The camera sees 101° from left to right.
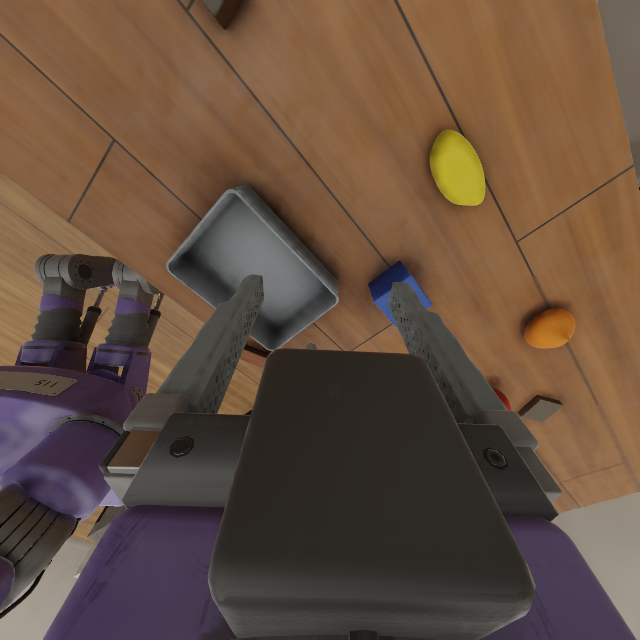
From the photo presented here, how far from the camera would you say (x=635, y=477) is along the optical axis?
594 millimetres

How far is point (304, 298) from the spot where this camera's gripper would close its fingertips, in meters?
0.19

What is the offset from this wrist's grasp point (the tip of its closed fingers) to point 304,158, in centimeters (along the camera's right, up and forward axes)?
(-2.0, 14.7, 10.2)

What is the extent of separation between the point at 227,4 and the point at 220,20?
0.01 meters

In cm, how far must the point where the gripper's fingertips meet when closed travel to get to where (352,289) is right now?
18.6

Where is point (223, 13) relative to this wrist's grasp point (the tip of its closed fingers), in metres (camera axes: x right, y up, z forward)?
(-0.079, 0.218, 0.035)

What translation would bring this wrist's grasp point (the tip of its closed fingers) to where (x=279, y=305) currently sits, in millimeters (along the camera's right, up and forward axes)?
(-60, 1, 192)

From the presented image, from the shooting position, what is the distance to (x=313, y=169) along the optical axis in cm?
27.4

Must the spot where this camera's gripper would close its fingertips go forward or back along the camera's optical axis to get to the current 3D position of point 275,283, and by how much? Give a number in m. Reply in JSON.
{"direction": "forward", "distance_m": 0.174}

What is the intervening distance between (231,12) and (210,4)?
2.1 centimetres

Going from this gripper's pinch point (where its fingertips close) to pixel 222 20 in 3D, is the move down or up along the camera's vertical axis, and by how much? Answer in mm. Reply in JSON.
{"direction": "up", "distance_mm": 218}

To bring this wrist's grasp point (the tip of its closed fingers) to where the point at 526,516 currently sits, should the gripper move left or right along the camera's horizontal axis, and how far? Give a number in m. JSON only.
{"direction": "right", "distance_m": 0.034}

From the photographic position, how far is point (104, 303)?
4.066ft

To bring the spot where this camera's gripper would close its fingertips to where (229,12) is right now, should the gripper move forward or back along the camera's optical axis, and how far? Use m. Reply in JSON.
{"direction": "forward", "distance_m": 0.039}

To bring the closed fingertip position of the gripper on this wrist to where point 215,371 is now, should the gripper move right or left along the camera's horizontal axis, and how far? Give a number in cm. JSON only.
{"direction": "left", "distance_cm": 4.1}

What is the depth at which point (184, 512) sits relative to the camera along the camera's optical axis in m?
0.04

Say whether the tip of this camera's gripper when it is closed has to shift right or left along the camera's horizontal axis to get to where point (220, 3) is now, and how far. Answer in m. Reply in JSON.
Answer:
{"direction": "left", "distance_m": 0.078}

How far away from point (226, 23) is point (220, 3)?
0.85 inches

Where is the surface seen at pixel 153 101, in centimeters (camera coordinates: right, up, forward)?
(-15.6, 20.5, 24.6)

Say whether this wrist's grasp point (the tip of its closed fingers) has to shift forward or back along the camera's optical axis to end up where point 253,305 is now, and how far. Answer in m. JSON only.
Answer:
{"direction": "back", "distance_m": 0.025}
